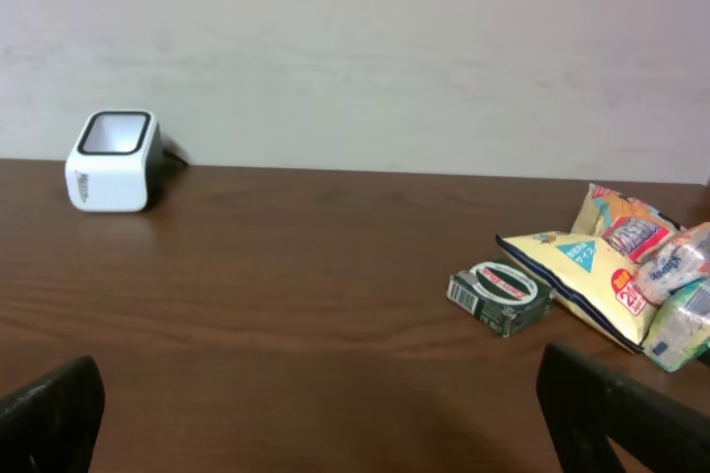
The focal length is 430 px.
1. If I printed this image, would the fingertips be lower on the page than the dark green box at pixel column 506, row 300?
yes
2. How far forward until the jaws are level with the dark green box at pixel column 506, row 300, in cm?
22.0
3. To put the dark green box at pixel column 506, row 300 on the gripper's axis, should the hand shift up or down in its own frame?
down
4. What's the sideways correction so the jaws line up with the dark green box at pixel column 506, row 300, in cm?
right: 15.6
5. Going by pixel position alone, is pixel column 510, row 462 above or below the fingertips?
below
